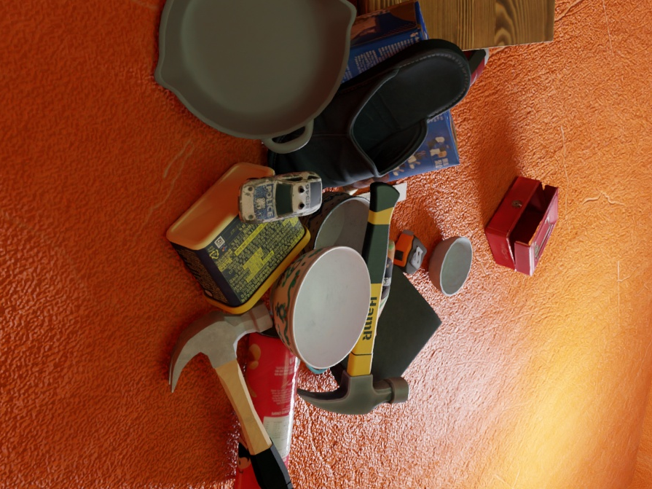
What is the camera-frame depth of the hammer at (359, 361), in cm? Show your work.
Edge pixels: (396, 189), (318, 408)
True size across the view: about 30.5 cm
Size in pixels = sqrt((396 - 318)^2 + (408 - 189)^2) = 232 px
Focal length: about 670 px
Depth = focal length * true size / size in pixels = 670 * 30.5 / 232 = 88.1 cm
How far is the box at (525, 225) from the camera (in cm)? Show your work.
Edge pixels: (539, 180), (500, 265)
True size across the view: about 18.6 cm
Size in pixels = sqrt((539 - 500)^2 + (265 - 180)^2) = 94 px
Depth = focal length * true size / size in pixels = 670 * 18.6 / 94 = 132.6 cm
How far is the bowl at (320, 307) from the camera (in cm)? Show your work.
Edge pixels: (324, 247), (324, 369)
True size across the view: about 14.5 cm
Size in pixels = 369 - 247 = 122 px
Depth = focal length * true size / size in pixels = 670 * 14.5 / 122 = 79.6 cm
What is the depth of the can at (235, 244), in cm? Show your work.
Edge pixels: (184, 264), (274, 176)
True size across the view: about 14.1 cm
Size in pixels = sqrt((274 - 184)^2 + (264 - 176)^2) = 126 px
Depth = focal length * true size / size in pixels = 670 * 14.1 / 126 = 75.0 cm
